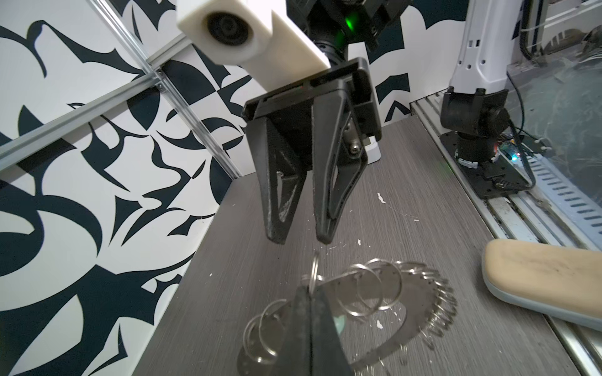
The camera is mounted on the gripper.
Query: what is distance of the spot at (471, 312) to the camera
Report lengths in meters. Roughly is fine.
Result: 0.28 meters
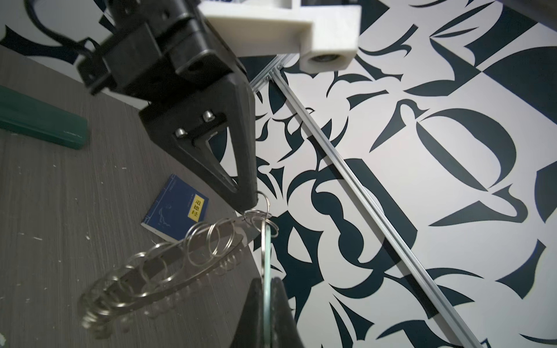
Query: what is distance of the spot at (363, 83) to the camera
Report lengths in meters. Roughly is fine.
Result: 0.63 meters
